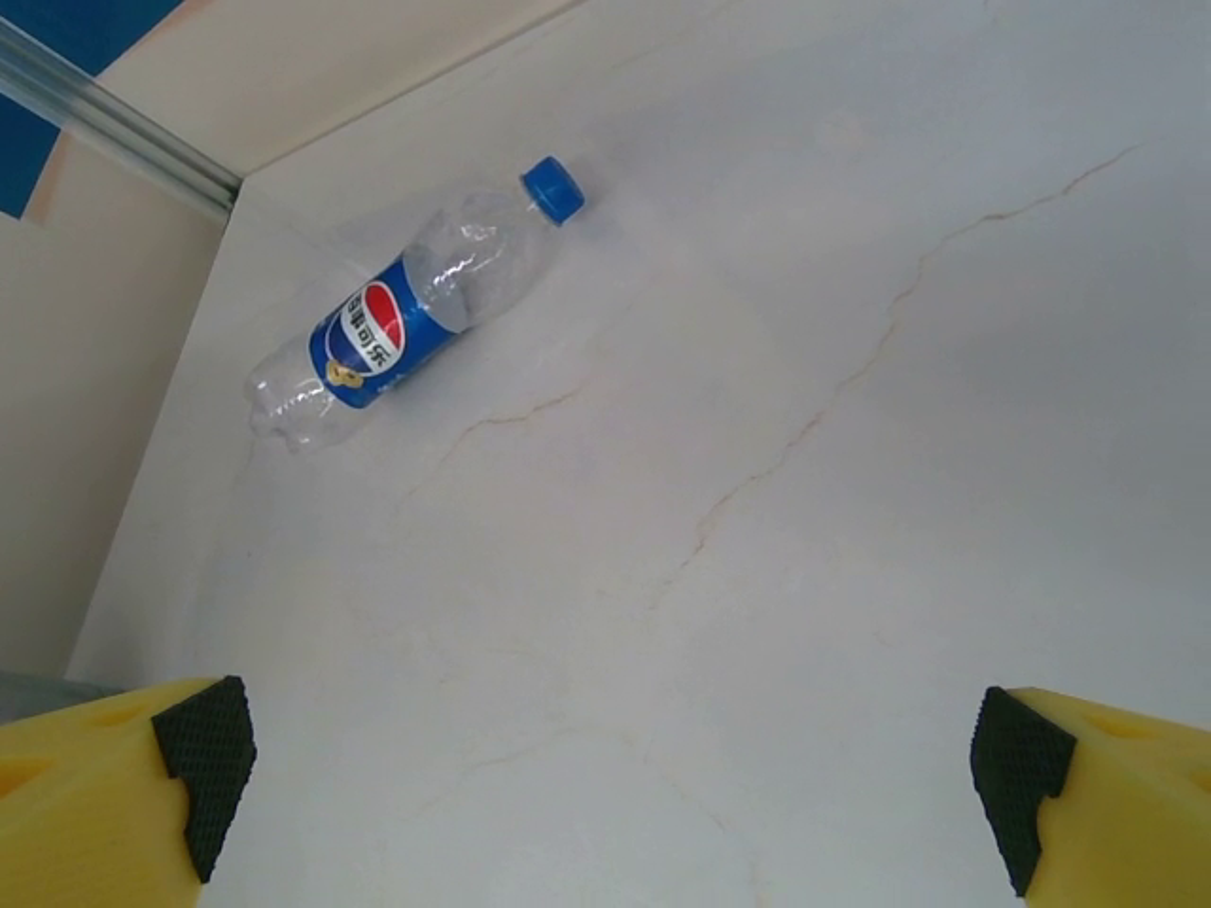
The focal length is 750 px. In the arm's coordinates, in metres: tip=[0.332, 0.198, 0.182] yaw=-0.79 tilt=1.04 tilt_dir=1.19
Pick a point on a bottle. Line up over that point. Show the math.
Bottle: pixel (481, 250)
Spot straight below the gripper: (929, 768)
Gap right in the image ≈ -0.166 m
Gap up in the image ≈ 0.246 m
Image right, in the arm's axes = (cos(yaw), sin(yaw)) = (cos(-0.79), sin(-0.79)) = (0.704, -0.710)
Image up, in the arm's axes = (-sin(yaw), cos(yaw)) = (0.710, 0.704)
Move = gap right × image right + gap up × image up = -0.166 × (0.704, -0.710) + 0.246 × (0.710, 0.704) = (0.058, 0.291) m
Target = tip + move = (0.332, 0.198) + (0.058, 0.291) = (0.390, 0.489) m
Length of the move = √(0.058² + 0.291²) = 0.297 m
Lined up before moving (within 0.02 m)? 0.297 ≥ 0.02, so no
